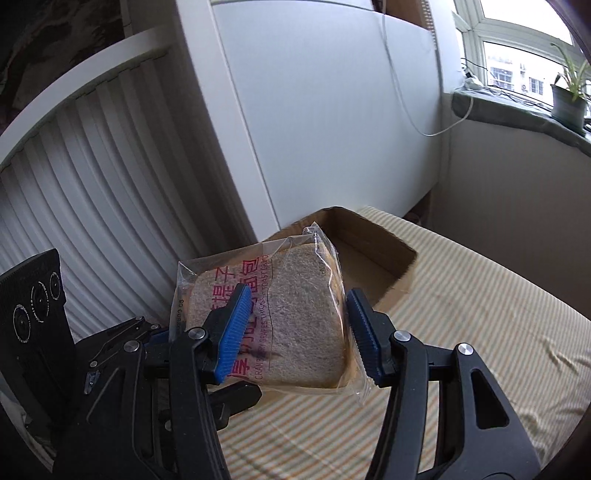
[INFO] viewer distance to the striped sheet seen at 480,332: 19 cm
[INFO] point 269,323 z-depth: 10 cm
[INFO] true distance the box seen at 369,255 to the striped sheet seen at 480,332: 20 cm
[INFO] the box seen at 369,255 distance to camera: 32 cm
[INFO] distance from camera to point 238,302: 9 cm
